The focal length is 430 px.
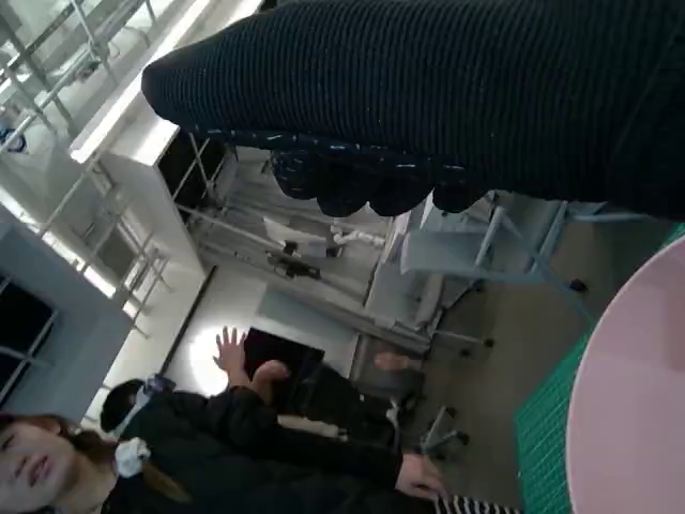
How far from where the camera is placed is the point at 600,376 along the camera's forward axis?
0.962ft

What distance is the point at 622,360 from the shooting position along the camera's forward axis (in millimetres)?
291

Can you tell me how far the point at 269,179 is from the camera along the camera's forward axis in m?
4.918

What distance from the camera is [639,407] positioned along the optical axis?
28.9 cm

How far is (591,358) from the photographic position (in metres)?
0.294

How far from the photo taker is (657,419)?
28.7cm

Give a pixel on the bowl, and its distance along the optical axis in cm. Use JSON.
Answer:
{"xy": [630, 407], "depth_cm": 29.0}
